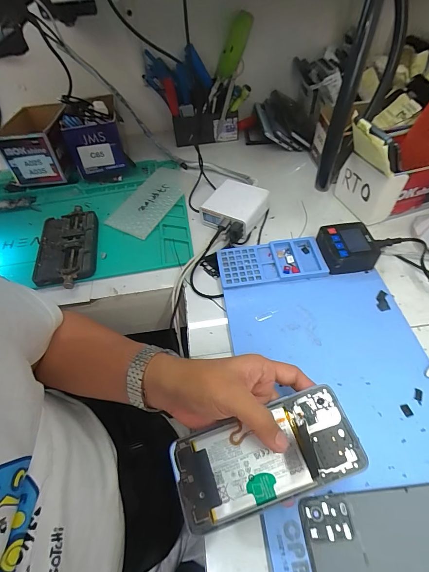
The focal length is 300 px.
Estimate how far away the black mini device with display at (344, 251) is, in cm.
43.4
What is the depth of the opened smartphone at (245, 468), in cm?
27.0
